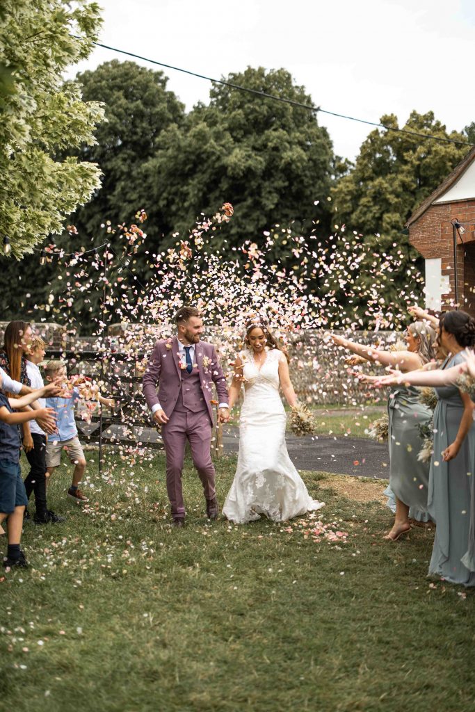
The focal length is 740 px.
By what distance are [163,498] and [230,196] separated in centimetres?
2060

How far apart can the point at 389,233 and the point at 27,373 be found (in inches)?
877

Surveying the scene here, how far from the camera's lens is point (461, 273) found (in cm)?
1614

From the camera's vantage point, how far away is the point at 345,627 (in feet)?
16.3

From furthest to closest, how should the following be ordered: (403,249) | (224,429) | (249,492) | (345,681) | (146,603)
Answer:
(403,249) > (224,429) > (249,492) > (146,603) > (345,681)

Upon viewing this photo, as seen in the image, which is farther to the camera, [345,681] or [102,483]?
[102,483]

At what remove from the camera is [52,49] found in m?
12.4

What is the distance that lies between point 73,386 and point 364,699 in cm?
556

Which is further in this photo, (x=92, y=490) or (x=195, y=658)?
(x=92, y=490)

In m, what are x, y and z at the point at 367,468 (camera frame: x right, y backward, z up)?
(2.01, -11.46, -1.75)

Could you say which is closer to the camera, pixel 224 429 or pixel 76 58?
pixel 76 58

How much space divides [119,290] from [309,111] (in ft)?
34.8

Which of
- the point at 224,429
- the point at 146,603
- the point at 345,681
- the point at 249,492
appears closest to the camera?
the point at 345,681

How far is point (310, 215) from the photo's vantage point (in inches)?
1144

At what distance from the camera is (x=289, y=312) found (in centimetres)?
1058

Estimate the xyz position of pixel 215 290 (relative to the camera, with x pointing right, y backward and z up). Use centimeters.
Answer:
(-32, -1116, 98)

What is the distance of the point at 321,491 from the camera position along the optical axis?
964 cm

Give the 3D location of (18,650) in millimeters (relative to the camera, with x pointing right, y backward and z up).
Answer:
(-1333, -4508, -1792)

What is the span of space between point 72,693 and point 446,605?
2798 mm

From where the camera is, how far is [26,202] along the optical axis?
13.7 metres

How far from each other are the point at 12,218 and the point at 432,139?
20.5m

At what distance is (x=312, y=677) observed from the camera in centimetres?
417

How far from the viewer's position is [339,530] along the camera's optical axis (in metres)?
7.64
